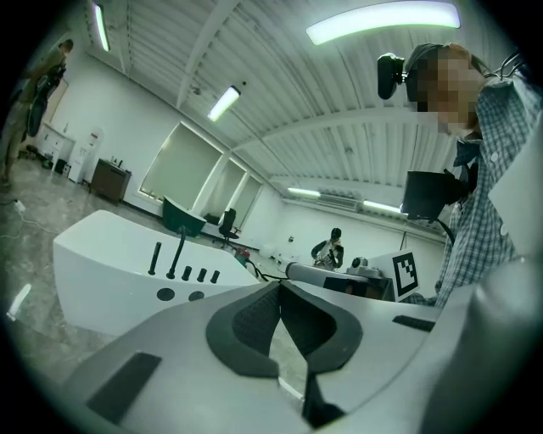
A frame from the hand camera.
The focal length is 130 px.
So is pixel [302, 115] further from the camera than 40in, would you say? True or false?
true
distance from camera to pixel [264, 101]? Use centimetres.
174.2
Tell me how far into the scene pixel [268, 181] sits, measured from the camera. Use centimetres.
499.1
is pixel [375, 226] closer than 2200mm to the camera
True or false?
false
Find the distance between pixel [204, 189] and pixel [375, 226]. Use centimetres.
520.7
